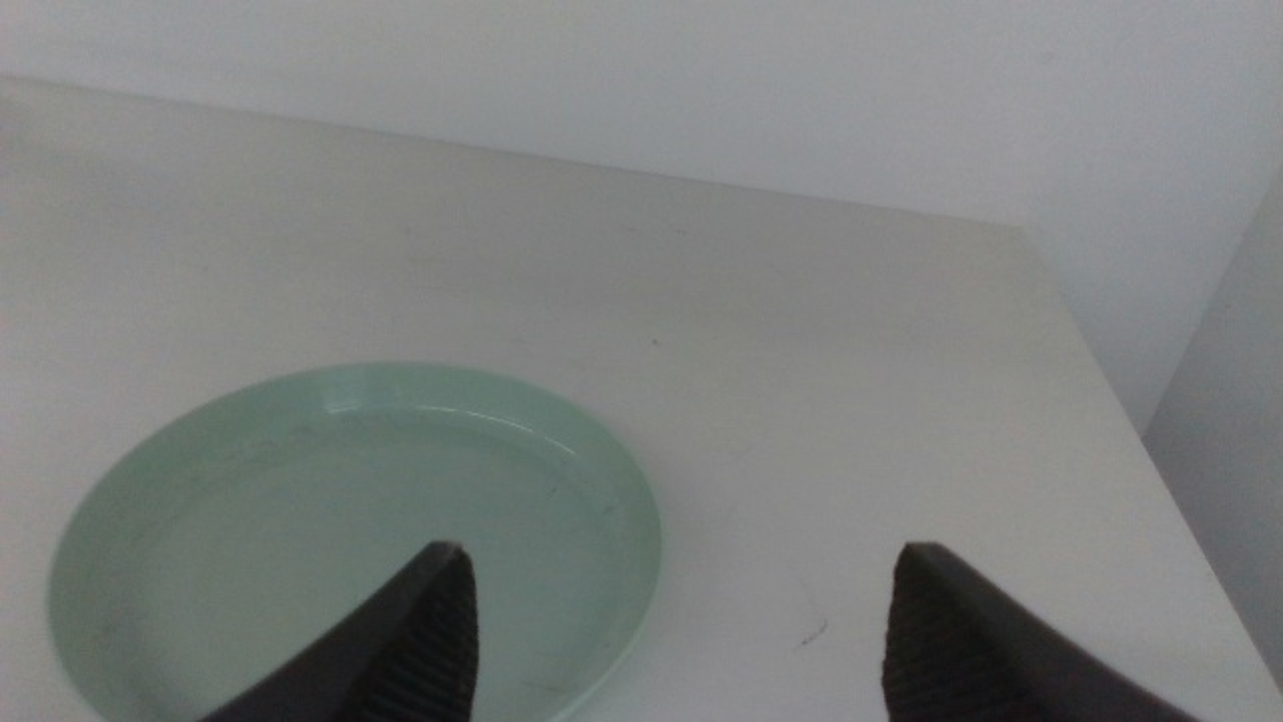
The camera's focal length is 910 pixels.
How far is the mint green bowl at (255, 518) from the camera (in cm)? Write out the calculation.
Actual size ≈ 19.2 cm
Edges: (63, 542), (660, 542)
Apparent size = 660 − 63 = 597 px
Distance = focal length × actual size ÷ apparent size = 910 × 19.2 ÷ 597 = 29.3 cm
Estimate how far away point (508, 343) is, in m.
0.436
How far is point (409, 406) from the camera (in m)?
0.375
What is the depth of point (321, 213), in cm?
52.2
